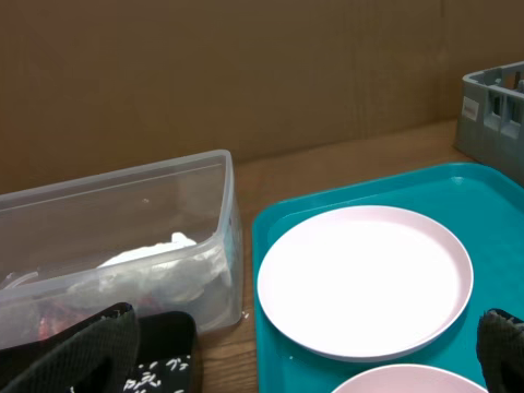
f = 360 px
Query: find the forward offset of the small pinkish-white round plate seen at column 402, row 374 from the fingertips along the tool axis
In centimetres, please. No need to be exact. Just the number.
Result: 6
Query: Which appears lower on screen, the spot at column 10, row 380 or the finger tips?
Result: the spot at column 10, row 380
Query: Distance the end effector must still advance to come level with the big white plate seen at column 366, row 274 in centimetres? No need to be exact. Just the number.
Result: 20
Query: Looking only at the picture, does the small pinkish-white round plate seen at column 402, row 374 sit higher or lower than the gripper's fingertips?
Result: lower
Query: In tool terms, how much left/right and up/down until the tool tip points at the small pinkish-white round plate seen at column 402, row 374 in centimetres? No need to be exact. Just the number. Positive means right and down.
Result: (5, 11)
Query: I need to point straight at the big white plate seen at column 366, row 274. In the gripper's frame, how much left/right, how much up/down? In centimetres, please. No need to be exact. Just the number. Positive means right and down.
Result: (5, 14)
